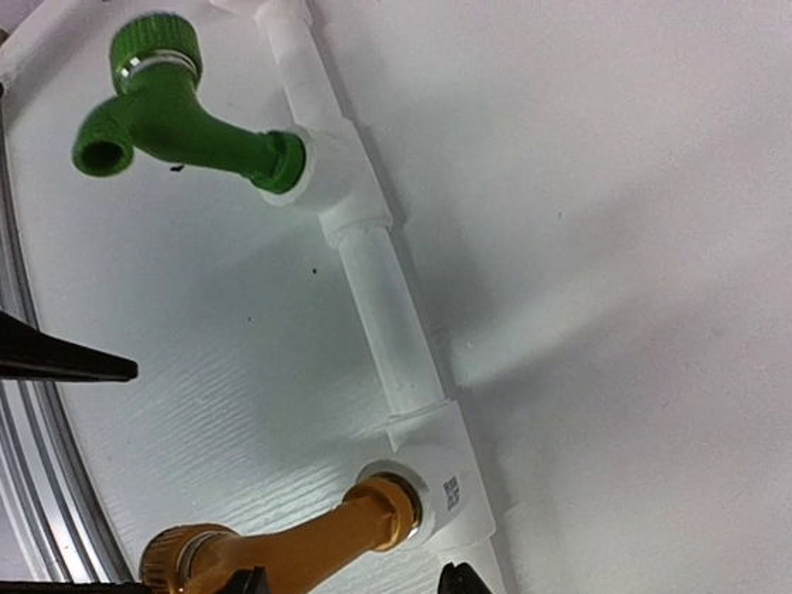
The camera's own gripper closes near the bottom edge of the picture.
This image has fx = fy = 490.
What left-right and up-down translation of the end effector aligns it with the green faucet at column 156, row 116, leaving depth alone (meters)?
left by 0.070, then up by 0.091
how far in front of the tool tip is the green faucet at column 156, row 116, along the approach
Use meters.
0.106
